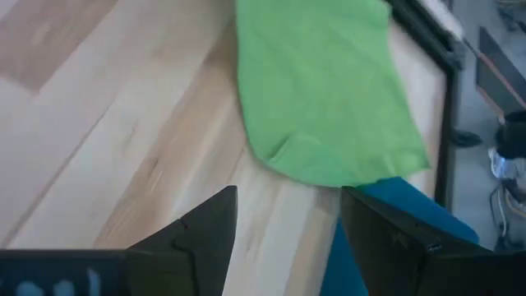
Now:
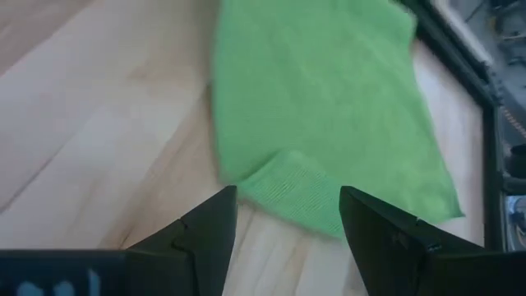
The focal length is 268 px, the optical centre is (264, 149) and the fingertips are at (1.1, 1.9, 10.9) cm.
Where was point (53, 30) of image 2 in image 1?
[89, 31]
